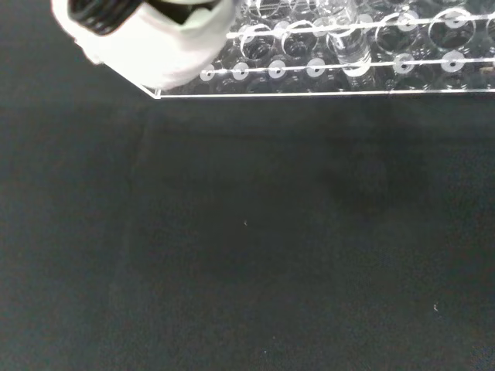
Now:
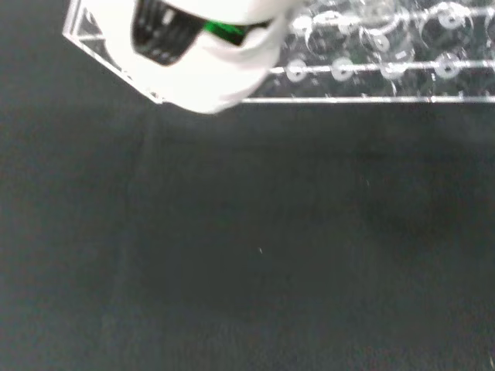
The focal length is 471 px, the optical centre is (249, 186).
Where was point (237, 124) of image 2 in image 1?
[226, 116]
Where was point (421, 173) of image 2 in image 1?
[379, 155]
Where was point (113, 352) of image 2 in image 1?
[119, 313]
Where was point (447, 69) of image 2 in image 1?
[403, 66]
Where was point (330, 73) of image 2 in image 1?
[305, 71]
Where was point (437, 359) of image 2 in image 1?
[390, 306]
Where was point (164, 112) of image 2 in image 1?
[162, 107]
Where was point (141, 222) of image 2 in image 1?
[143, 202]
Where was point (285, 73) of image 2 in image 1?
[267, 72]
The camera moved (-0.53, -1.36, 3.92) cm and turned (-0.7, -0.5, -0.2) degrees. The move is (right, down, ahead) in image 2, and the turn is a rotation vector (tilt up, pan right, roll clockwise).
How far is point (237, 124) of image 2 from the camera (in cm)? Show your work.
Match in image 1: (226, 116)
Lens distortion: small
With the camera's turn undone = (226, 116) rotated by (0.7, 0.5, 0.2) degrees = (230, 110)
Parallax in y = 110 - 124 = -14 px
Pixels from centre = 110 - 186 = -76 px
Depth = (focal length * move down - pixels from centre * move ahead) / parallax = (471 * (-1.36) - (-76) * 3.92) / (-14) = (-640.56 - (-297.92)) / (-14) = -342.64 / (-14) = 24.5 cm
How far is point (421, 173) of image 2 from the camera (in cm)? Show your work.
Match in image 1: (379, 155)
Lens distortion: small
With the camera's turn undone = (379, 155) rotated by (0.7, 0.5, 0.2) degrees = (384, 150)
Parallax in x = 384 - 421 = -37 px
Pixels from centre = 384 - 249 = 135 px
Depth = (focal length * move right - pixels from centre * move ahead) / parallax = (471 * (-0.53) - 135 * 3.92) / (-37) = (-249.63 - 529.2) / (-37) = -778.83 / (-37) = 21.0 cm
